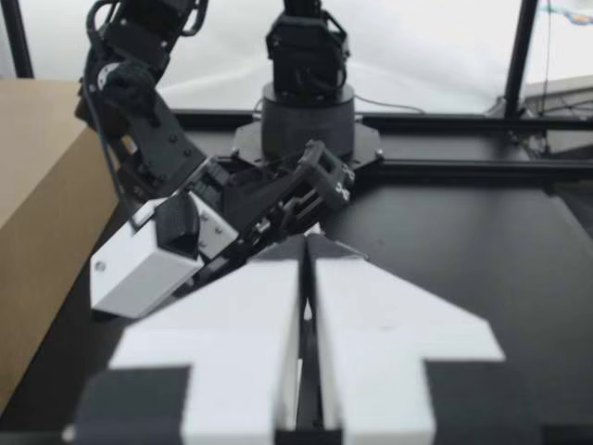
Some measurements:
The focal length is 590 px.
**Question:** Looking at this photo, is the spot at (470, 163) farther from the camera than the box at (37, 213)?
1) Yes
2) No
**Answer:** 1)

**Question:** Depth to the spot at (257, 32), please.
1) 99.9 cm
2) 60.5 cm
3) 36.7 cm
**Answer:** 1)

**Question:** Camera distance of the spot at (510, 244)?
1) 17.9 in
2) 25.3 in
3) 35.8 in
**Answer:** 2)

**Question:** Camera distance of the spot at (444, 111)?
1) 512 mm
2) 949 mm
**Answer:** 2)

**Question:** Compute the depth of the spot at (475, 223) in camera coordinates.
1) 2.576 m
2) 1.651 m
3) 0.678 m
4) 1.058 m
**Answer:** 3)

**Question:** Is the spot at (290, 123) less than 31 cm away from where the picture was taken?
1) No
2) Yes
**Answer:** 1)

